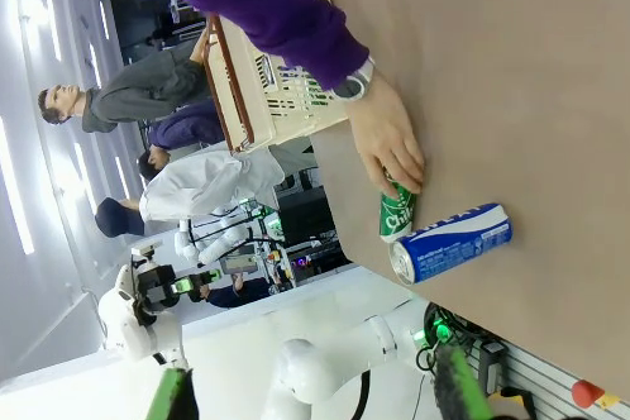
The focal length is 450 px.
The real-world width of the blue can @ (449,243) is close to 50 millimeters.
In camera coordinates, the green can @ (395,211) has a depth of 670 millimeters.
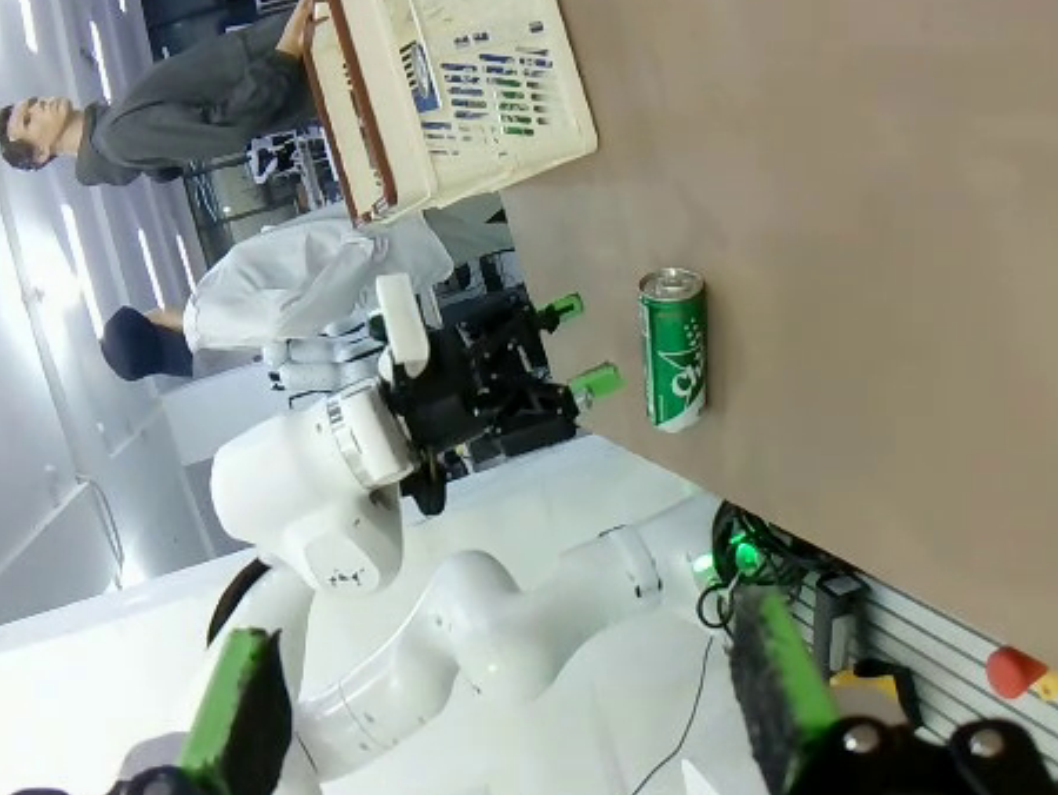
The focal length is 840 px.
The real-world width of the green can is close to 48 millimeters.
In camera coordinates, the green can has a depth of 645 millimeters.
